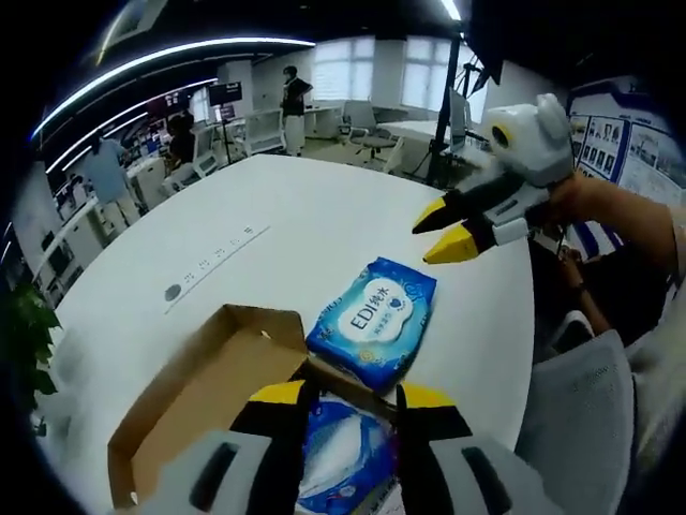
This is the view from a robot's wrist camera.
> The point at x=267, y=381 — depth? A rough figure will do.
17 centimetres
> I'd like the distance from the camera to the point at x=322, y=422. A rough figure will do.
18 centimetres
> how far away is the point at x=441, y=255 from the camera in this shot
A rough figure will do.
18 centimetres
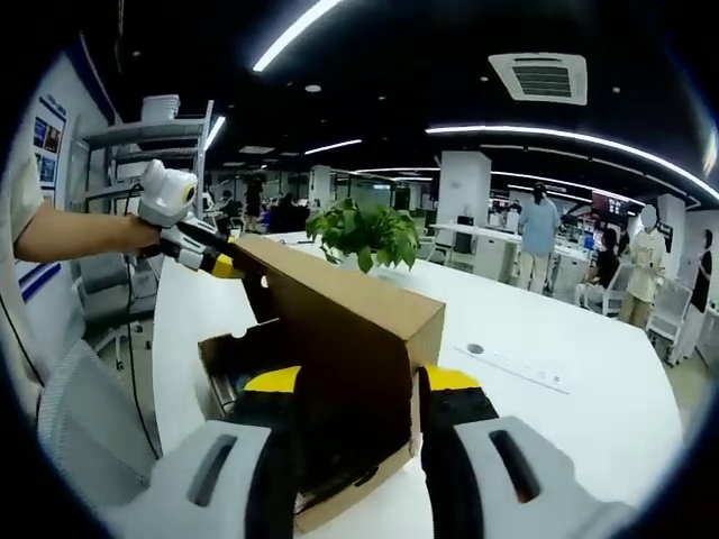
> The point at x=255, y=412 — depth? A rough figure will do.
7 centimetres
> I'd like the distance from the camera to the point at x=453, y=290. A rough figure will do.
81 centimetres
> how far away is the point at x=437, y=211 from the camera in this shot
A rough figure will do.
569 centimetres
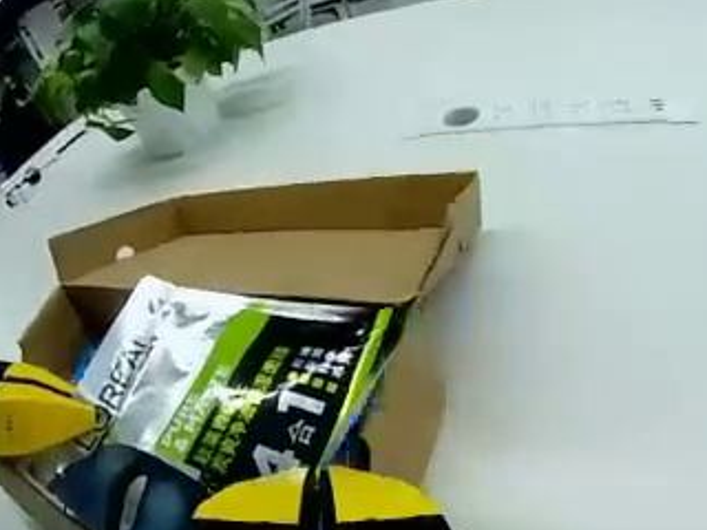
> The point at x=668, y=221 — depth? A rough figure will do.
28 centimetres
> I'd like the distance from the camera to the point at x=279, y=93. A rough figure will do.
73 centimetres
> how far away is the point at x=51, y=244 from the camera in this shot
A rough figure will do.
32 centimetres
